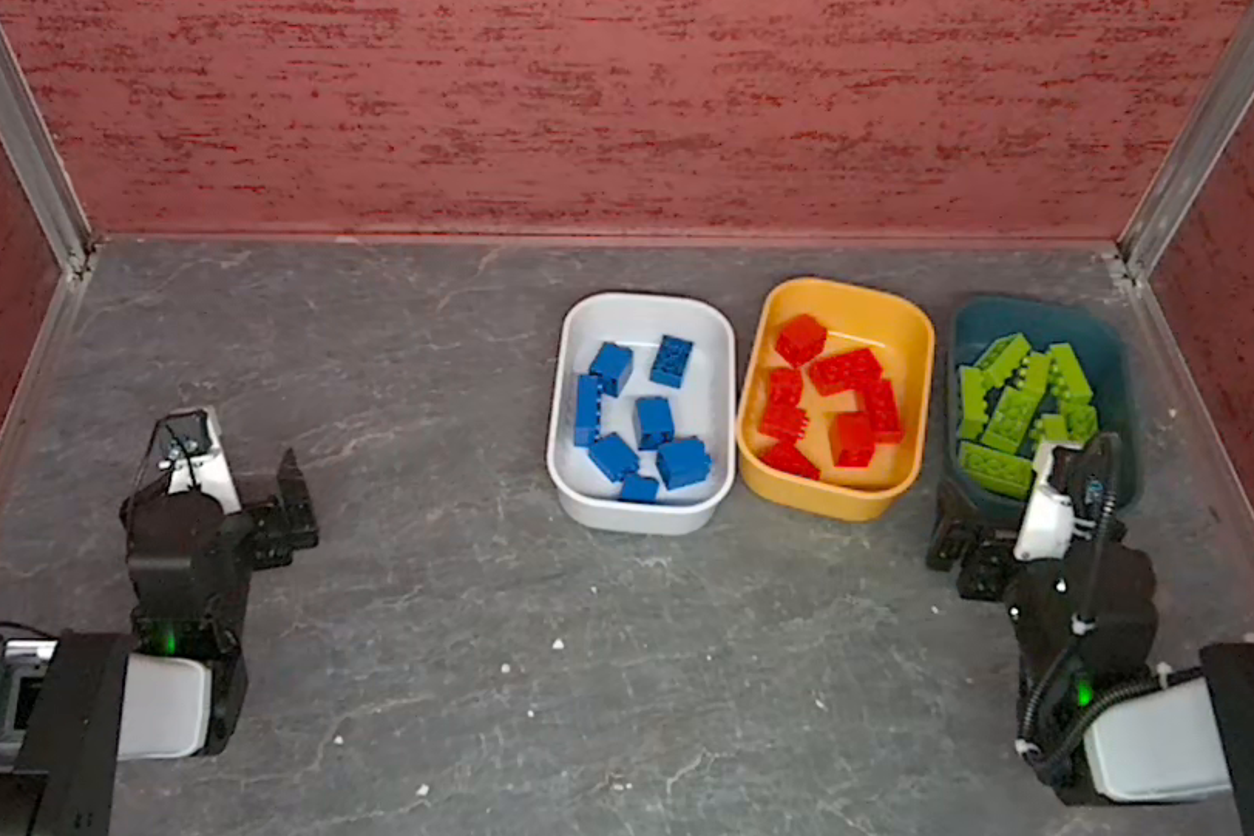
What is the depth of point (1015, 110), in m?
1.136
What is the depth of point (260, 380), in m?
1.122
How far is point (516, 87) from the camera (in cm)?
110.8
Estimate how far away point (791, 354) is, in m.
1.114
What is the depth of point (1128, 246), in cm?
126.5
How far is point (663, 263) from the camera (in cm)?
123.1
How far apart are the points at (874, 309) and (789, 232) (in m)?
0.188
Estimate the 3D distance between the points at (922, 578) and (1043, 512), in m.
0.191
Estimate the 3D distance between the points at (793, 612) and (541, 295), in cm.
42.6
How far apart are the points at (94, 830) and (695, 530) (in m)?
0.603
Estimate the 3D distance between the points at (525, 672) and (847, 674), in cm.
26.7
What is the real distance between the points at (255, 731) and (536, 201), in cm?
61.9
